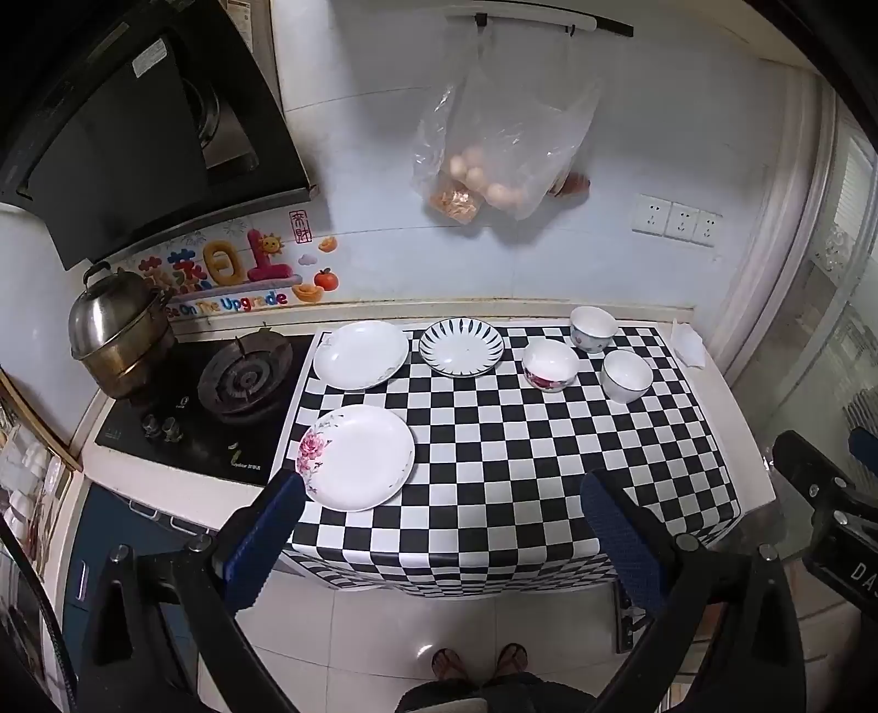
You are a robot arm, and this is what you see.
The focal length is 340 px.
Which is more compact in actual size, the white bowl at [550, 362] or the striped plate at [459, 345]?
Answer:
the white bowl
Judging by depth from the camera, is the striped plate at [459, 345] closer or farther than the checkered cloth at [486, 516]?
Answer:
farther
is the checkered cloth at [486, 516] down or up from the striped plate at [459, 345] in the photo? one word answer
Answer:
down
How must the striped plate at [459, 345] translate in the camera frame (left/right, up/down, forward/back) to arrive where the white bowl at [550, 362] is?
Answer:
0.177 metres to the right, 0.039 metres down and 0.077 metres back
